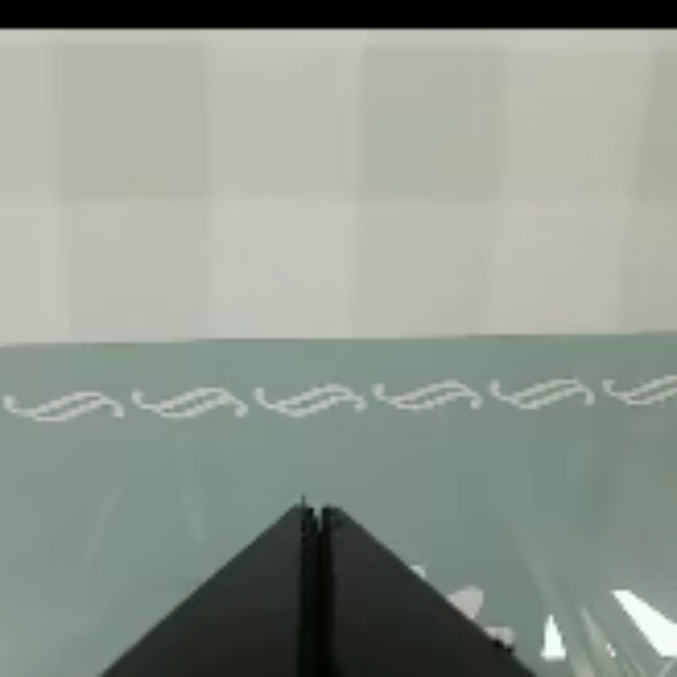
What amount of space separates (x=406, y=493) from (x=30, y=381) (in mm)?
118

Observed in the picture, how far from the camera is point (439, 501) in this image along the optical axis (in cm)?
31.1

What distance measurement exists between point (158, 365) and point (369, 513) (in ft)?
0.27

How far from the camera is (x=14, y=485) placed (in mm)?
292

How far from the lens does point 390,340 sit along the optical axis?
0.29 metres

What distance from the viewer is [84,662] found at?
31.2cm

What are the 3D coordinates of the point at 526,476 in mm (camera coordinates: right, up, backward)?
(59, -44, -312)

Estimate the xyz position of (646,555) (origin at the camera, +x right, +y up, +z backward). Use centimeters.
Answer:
(10.2, -7.2, -32.6)

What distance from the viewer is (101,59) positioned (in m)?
0.26

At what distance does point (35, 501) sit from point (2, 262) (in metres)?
0.07

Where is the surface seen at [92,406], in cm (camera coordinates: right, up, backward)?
(-7.1, -2.0, -28.7)

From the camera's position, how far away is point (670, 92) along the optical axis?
28.1 centimetres

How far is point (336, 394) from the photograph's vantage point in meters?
0.30

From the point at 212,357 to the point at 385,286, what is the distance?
0.177 ft

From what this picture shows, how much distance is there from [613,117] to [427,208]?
0.06 m

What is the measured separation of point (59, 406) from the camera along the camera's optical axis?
0.29 meters

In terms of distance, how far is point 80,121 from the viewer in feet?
0.87

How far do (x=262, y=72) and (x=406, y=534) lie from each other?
0.15 meters
